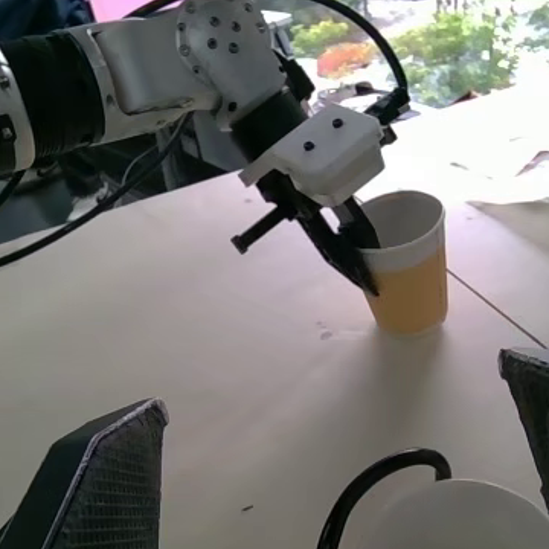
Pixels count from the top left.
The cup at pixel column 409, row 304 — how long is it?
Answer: Around 105 mm
